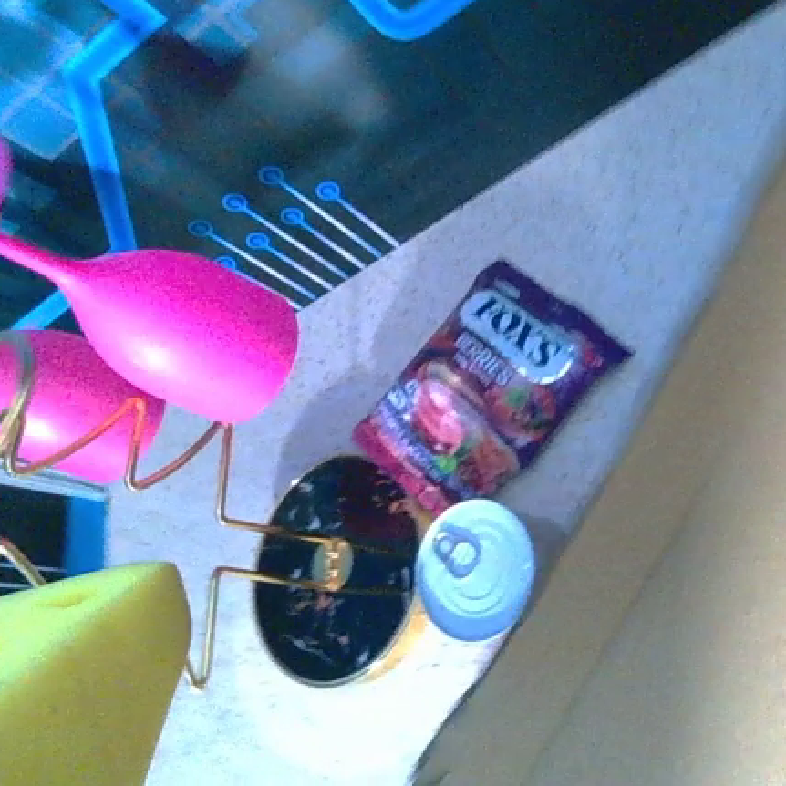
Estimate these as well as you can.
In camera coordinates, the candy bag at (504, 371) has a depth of forty-five centimetres.
